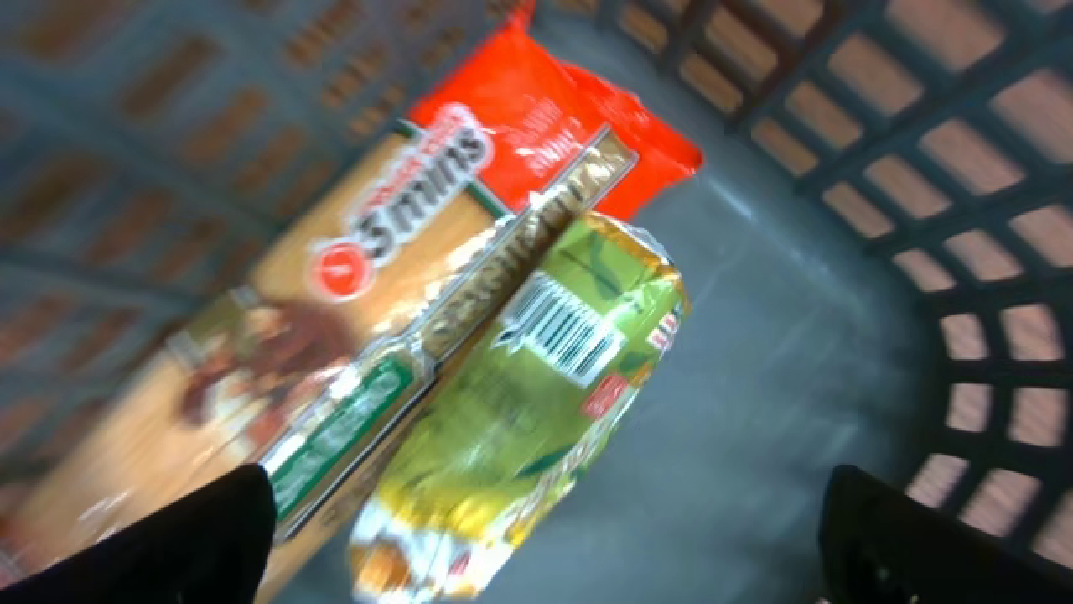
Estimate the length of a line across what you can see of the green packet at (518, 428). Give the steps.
Physical size ≈ 5.0 cm
Edges: (452, 375), (578, 475)
Size in pixels = √((578 - 452)² + (475 - 375)²) = 161 px
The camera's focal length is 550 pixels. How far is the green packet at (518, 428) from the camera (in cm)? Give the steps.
Distance from the camera = focal length · physical size / size in pixels = 550 · 5.0 / 161 = 17.1 cm
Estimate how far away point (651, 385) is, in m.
0.216
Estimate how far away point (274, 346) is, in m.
0.171
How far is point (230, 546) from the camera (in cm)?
8.4
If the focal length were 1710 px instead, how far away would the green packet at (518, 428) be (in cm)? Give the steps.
Distance from the camera = focal length · physical size / size in pixels = 1710 · 5.0 / 161 = 53.1 cm
